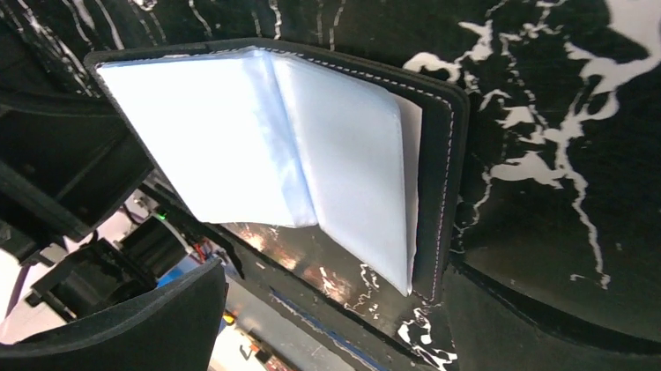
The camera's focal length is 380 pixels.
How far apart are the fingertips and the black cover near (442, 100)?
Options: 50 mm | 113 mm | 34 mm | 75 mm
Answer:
75 mm
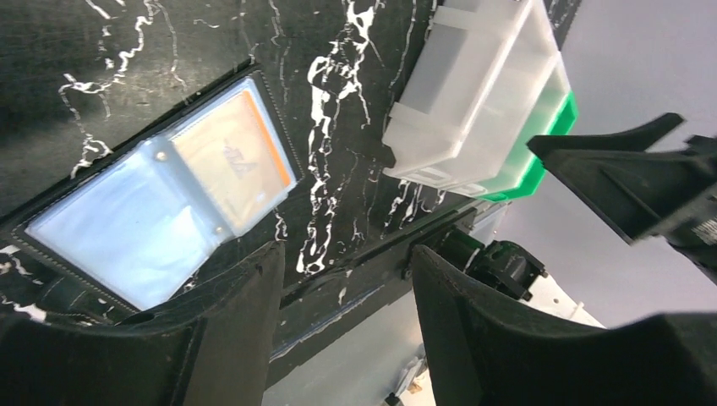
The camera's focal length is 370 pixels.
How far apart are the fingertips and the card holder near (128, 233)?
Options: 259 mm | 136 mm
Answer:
136 mm
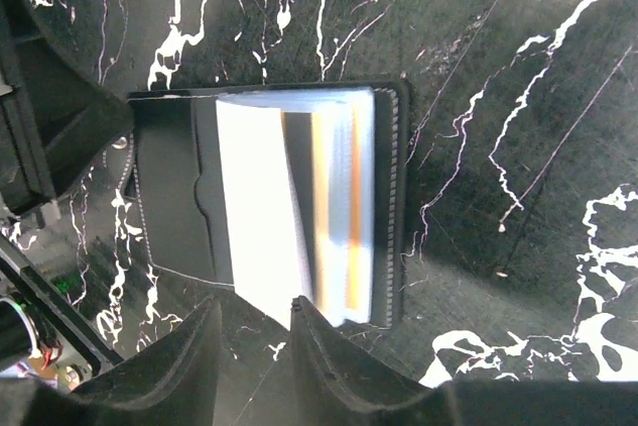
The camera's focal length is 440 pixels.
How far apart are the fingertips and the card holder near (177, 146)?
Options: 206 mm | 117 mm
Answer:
117 mm
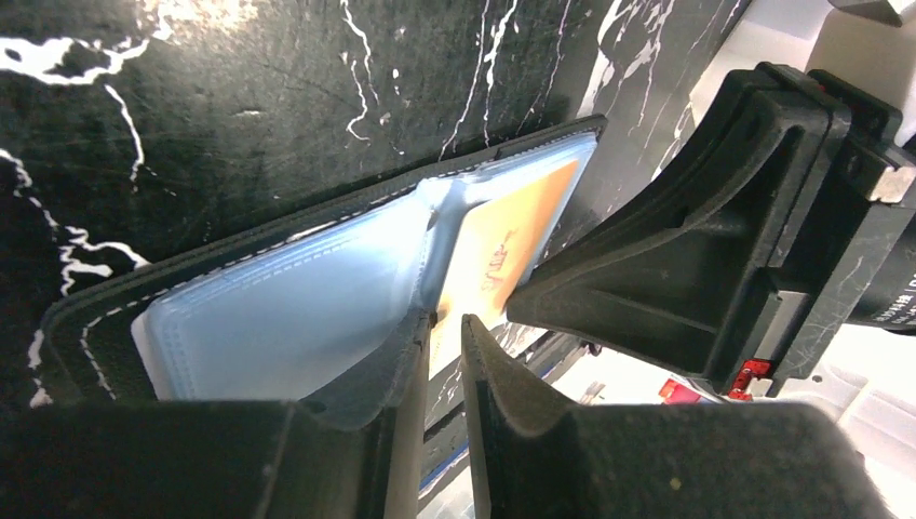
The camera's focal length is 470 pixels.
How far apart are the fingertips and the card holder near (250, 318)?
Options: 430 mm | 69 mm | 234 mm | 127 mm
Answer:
69 mm
